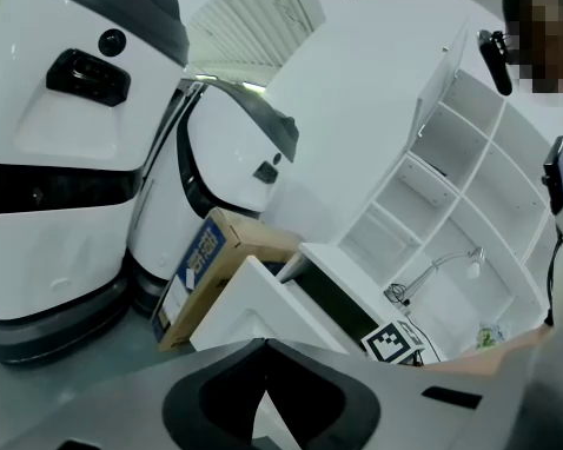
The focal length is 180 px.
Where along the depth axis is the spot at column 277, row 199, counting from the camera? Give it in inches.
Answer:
44.7
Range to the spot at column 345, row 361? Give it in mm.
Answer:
70
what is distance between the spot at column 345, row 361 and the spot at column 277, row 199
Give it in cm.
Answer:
109.0
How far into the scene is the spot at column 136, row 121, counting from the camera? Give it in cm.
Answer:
31.7
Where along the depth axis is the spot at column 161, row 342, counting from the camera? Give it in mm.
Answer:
543
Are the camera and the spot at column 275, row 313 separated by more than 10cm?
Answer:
yes
